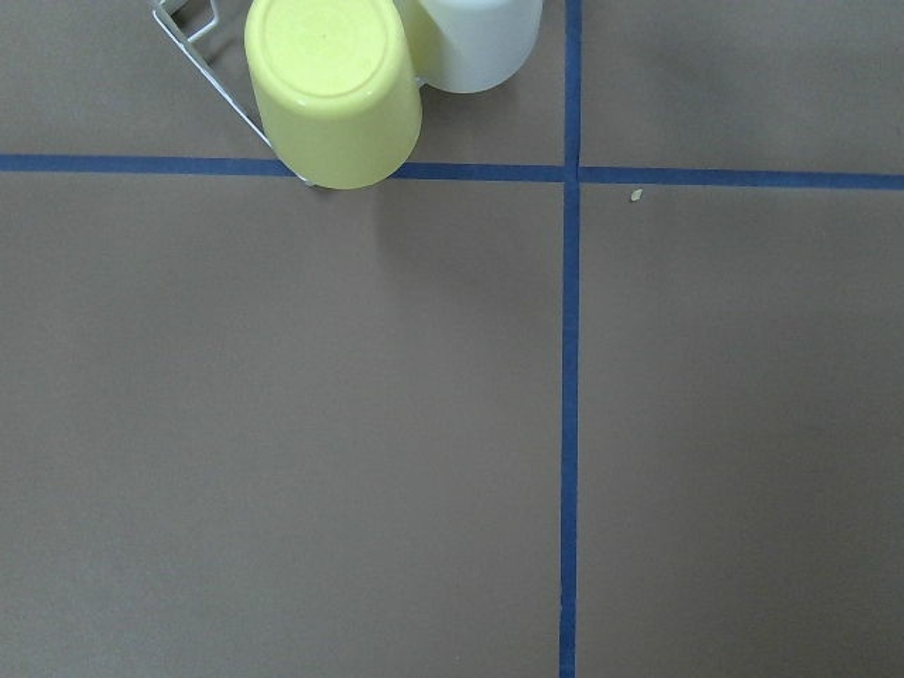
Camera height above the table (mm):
394
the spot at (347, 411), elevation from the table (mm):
0
